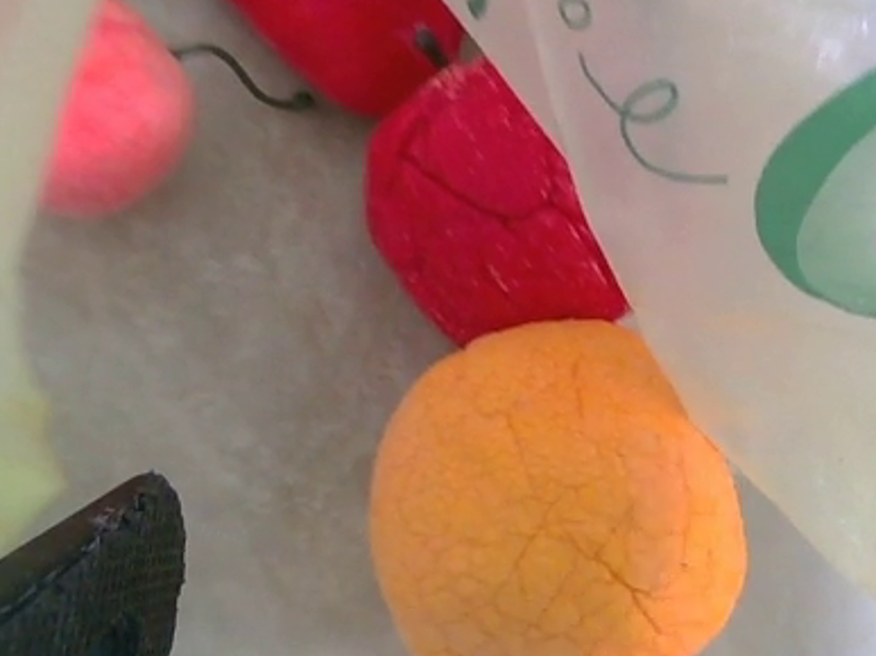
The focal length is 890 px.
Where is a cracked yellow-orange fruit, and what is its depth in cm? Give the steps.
Position in the image: (560, 528)
Endpoints: (399, 626), (691, 424)
Size in pixels = √((691 − 399)² + (626 − 424)²) = 355 px
Physical size ≈ 5.4 cm
Depth = focal length × physical size / size in pixels = 890 × 5.4 / 355 = 13.5 cm
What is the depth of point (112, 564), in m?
0.081
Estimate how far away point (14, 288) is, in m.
0.169
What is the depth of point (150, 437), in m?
0.169
